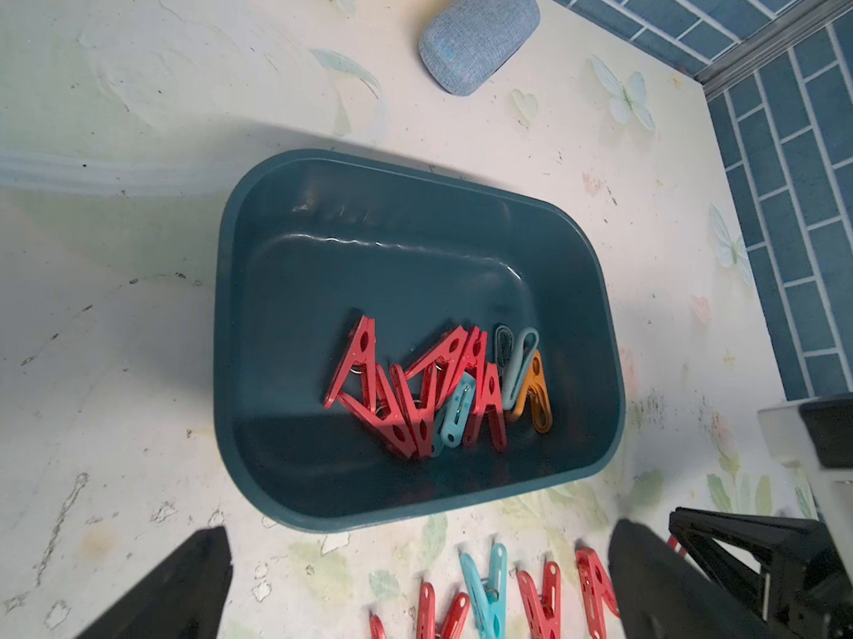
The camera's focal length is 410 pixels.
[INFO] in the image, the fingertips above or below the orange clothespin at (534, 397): below
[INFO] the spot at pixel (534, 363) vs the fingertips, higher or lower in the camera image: higher
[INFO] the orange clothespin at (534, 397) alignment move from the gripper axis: right 0.086 m, then down 0.113 m
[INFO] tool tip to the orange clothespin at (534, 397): 0.229 m
